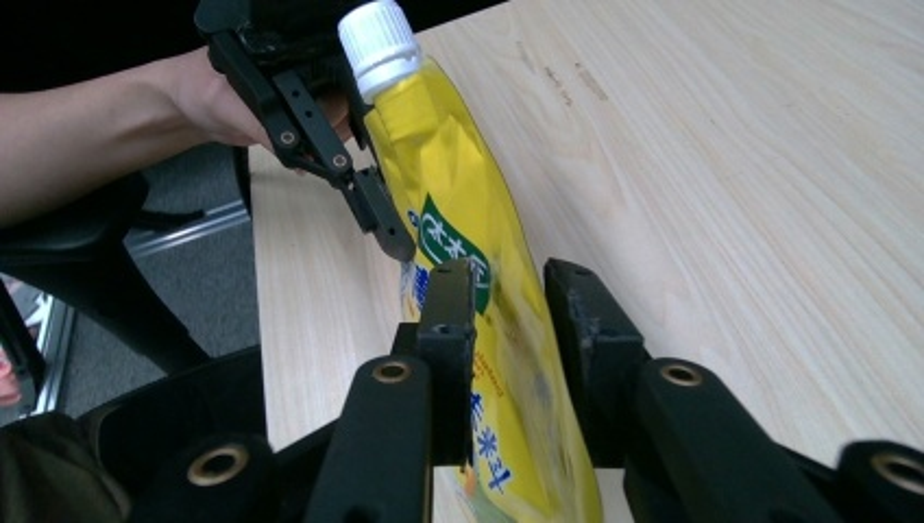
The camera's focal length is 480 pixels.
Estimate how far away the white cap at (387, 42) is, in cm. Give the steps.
Real size ≈ 2.0 cm
Edges: (350, 61), (410, 31)
Size in the image = √((410 - 350)² + (61 - 31)²) = 67 px
Distance = focal length × real size / size in the image = 480 × 2.0 / 67 = 14.3 cm
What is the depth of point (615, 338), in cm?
7.5
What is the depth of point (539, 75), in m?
0.391
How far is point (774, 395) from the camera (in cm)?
24.0
